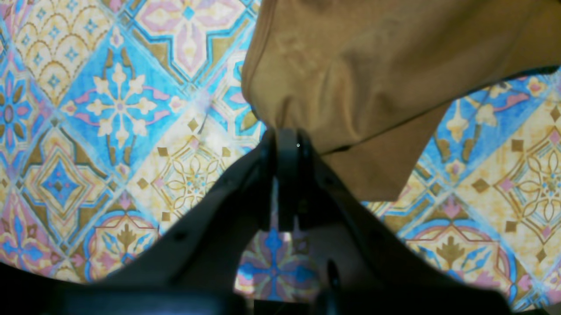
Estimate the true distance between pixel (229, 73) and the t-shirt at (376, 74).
4.1 in
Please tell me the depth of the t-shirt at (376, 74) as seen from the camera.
5.7 in
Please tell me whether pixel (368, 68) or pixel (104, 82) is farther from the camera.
Pixel (104, 82)
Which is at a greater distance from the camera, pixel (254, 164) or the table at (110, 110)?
The table at (110, 110)
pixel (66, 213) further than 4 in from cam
Yes
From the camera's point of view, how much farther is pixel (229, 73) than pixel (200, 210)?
4.2 in
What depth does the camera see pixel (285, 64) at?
6.3 in
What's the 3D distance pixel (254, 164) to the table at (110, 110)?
6.7 in
